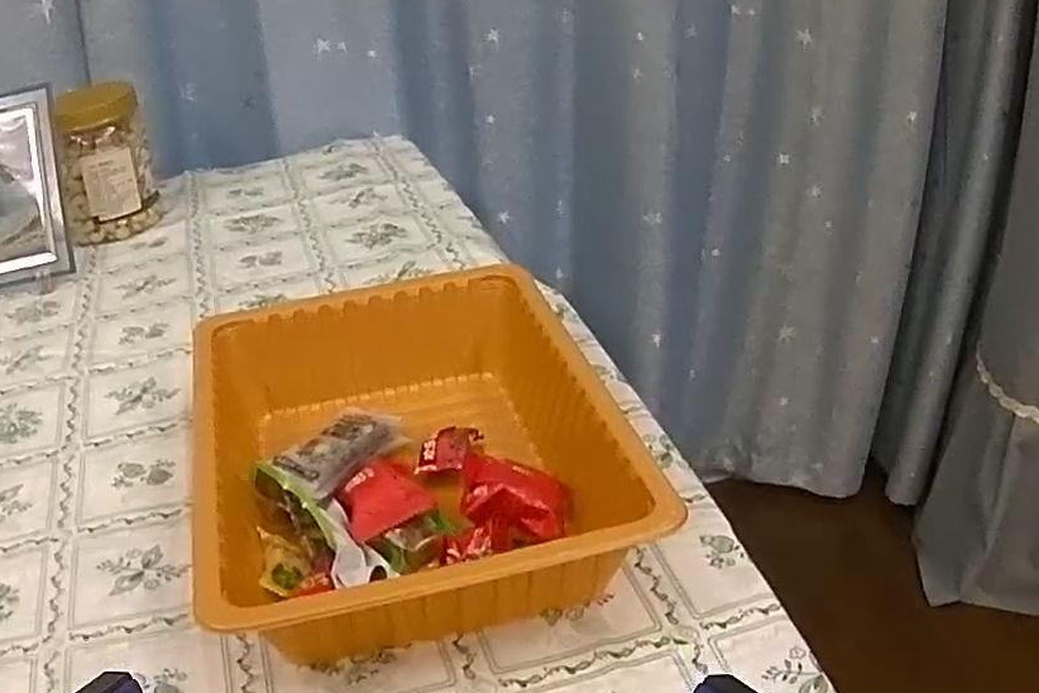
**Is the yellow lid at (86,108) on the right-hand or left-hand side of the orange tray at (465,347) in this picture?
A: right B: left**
B

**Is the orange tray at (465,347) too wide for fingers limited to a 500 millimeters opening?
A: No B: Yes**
A

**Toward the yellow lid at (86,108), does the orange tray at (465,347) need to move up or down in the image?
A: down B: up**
B

